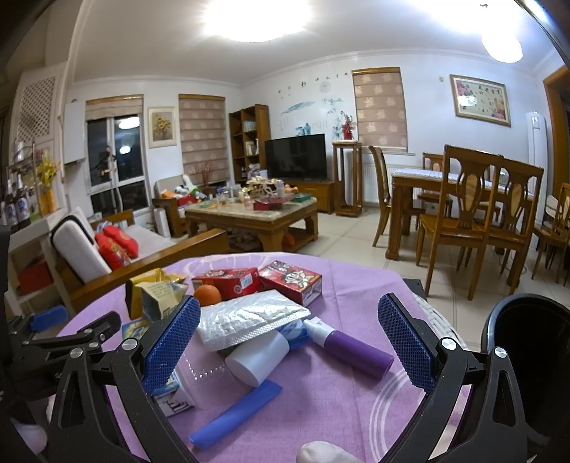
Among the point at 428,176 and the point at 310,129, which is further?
the point at 310,129

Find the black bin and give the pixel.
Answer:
[527,349]

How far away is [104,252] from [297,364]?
1.200m

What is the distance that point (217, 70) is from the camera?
313.4 centimetres

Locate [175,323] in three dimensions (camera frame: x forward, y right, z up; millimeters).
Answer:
(87, -51, -39)

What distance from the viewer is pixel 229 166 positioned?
438.7 centimetres

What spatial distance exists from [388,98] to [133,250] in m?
3.722

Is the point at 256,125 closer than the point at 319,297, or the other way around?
the point at 319,297

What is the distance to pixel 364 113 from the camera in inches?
115.49

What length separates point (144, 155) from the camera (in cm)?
294.1

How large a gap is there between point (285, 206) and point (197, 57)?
3031 millimetres

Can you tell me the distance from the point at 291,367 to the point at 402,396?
0.102m

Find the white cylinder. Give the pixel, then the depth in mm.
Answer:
[257,360], 155 mm

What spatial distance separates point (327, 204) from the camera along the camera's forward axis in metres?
3.239

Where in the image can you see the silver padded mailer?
[246,317]

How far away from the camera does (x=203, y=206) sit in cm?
235.8

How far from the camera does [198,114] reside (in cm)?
353.9

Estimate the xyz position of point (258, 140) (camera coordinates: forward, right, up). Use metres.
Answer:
(3.904, -0.529, 1.871)

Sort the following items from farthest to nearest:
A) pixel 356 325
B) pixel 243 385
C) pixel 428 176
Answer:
pixel 428 176 > pixel 356 325 > pixel 243 385

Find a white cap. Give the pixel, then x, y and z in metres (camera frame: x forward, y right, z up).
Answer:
(319, 331), at (0.195, 0.031, -0.088)

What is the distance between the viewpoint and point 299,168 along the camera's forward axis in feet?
11.424
